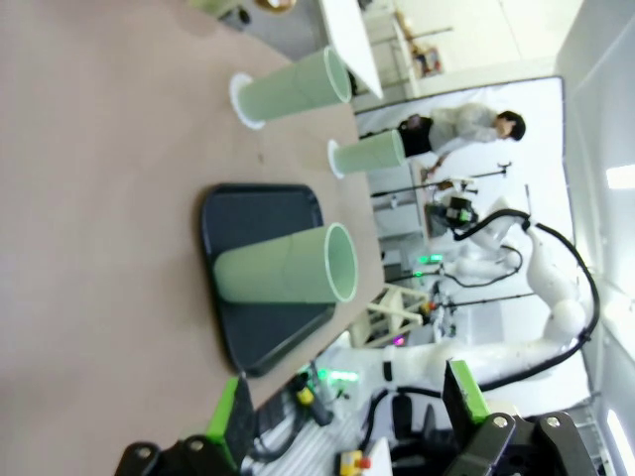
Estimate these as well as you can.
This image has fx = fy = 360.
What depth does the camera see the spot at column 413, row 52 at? About 339.8 cm.
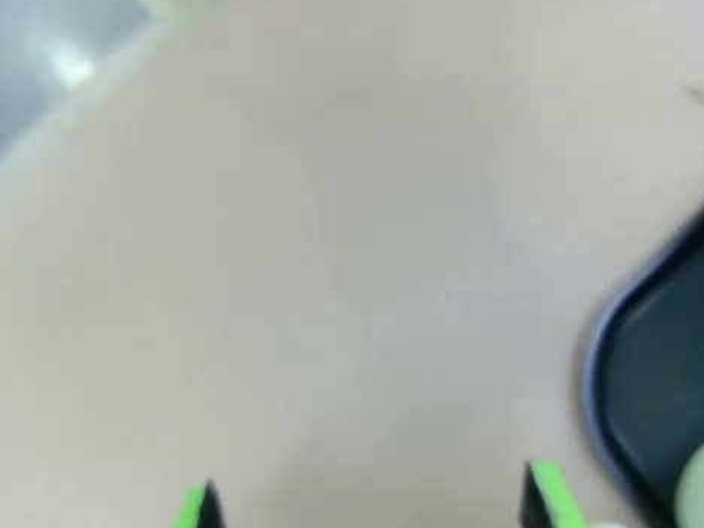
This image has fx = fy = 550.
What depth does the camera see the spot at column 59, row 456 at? About 28.2 cm.
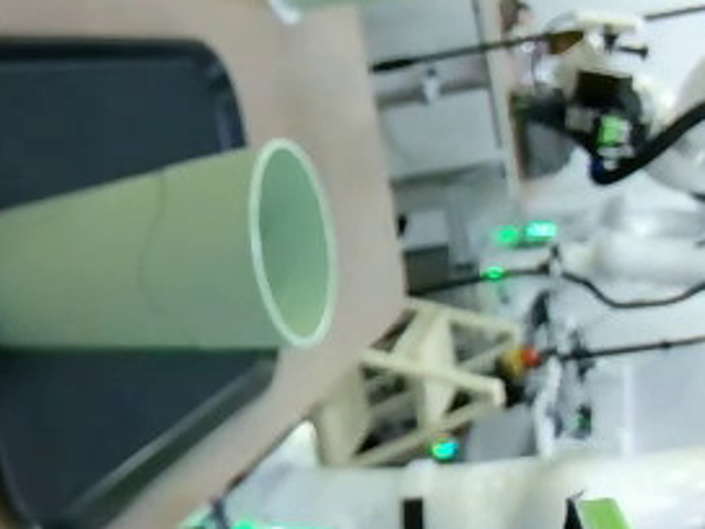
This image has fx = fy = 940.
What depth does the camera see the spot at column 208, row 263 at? About 36.1 cm.
